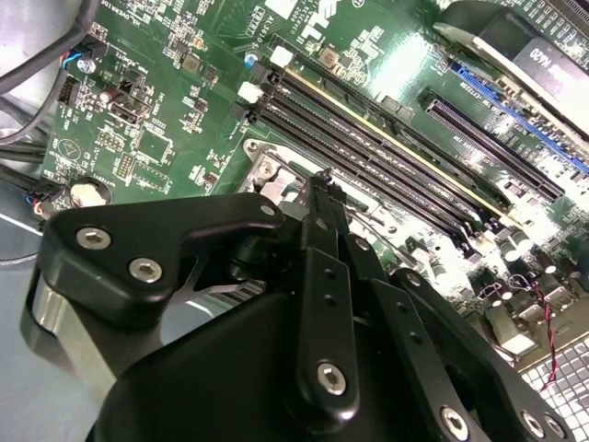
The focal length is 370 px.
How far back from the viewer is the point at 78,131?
0.193 m

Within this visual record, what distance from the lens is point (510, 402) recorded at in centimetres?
8.0

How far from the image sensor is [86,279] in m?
0.068

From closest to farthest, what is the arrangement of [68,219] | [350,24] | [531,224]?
[68,219], [350,24], [531,224]

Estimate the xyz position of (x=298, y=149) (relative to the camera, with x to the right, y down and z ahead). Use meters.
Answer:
(0.003, -0.036, 0.191)

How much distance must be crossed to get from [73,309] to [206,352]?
0.091 ft

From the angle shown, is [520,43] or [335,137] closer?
[520,43]

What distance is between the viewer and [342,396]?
62 mm

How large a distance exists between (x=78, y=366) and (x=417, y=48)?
0.554ft

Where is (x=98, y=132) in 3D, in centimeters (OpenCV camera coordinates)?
(-10.4, -4.6, 19.2)

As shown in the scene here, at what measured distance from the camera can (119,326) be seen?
7.1 centimetres

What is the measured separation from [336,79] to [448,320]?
11.4 centimetres

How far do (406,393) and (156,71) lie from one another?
17.0cm

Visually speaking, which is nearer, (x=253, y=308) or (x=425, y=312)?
(x=253, y=308)

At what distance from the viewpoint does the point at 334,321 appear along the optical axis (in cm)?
7.8

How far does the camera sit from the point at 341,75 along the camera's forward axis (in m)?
0.169

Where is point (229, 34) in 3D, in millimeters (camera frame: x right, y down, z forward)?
(-28, -82, 163)

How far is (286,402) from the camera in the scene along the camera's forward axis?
0.210ft

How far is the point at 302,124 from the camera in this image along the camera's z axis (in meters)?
0.183

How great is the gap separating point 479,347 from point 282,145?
0.129m

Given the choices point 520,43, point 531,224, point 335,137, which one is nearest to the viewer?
point 520,43

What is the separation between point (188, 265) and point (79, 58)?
137mm
